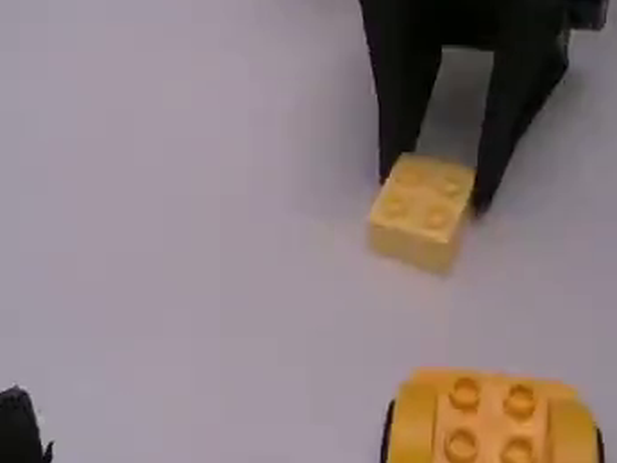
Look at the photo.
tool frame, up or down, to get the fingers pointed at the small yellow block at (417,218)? down
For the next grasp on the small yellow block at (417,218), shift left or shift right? right
